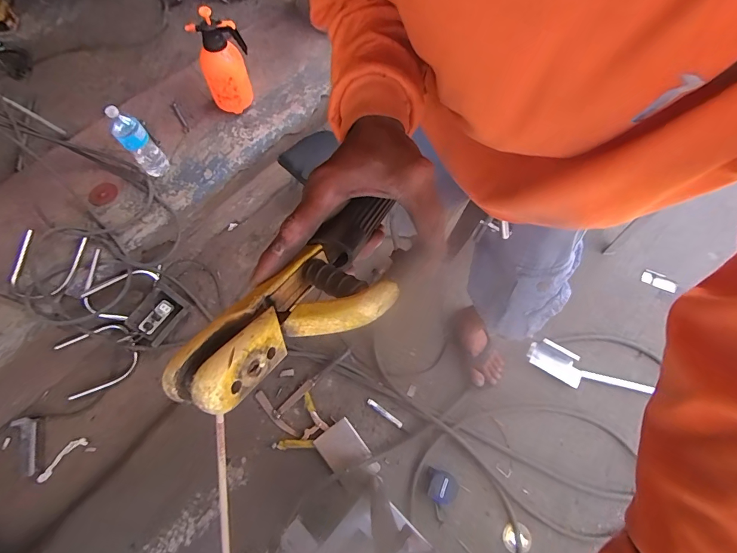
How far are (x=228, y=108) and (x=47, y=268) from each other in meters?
0.732

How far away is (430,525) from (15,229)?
1.443 meters

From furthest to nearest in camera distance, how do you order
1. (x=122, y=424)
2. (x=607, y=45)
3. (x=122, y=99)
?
1. (x=122, y=99)
2. (x=122, y=424)
3. (x=607, y=45)

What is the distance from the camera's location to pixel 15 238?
1.128m

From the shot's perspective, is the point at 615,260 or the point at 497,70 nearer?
the point at 497,70

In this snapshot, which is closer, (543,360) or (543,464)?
(543,464)

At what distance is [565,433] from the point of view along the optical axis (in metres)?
1.039

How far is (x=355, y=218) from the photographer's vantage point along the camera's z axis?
0.937 feet

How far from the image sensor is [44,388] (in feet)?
3.597

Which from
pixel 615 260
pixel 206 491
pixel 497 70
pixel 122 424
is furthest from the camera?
pixel 615 260

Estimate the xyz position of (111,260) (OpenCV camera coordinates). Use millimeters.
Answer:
(-763, -49, 1130)

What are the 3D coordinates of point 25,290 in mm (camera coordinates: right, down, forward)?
(-948, 39, 1052)

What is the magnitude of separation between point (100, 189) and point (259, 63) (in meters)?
0.752

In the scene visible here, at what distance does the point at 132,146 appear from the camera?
1.113 m

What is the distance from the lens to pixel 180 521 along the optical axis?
3.131 feet

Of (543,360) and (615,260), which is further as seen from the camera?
(615,260)

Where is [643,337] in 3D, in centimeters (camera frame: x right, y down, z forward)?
(82.1, 18.3, 113.5)

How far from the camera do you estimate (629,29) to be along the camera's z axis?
163 millimetres

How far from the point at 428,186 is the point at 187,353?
0.182 m

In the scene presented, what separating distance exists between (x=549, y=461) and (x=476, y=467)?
0.633ft

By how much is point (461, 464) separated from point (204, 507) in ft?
2.198

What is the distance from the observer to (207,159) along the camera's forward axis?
49.87 inches

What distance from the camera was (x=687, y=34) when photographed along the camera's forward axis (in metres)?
0.149
